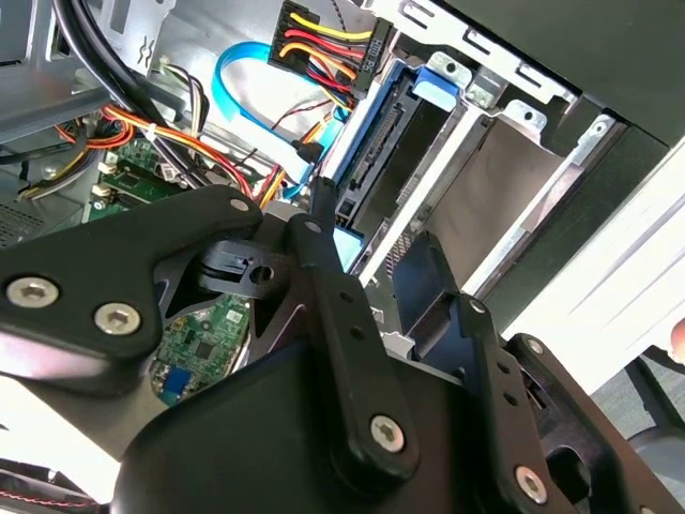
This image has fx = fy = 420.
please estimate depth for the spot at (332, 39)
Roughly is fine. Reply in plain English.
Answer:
It's 0.15 m away.
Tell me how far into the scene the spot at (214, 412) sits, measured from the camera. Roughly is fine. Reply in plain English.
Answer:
The depth is 0.06 m.
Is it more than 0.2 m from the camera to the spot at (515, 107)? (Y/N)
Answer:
N.
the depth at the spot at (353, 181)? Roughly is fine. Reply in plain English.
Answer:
0.19 m or so.
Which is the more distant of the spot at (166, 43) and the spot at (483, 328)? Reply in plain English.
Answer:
The spot at (166, 43) is further.
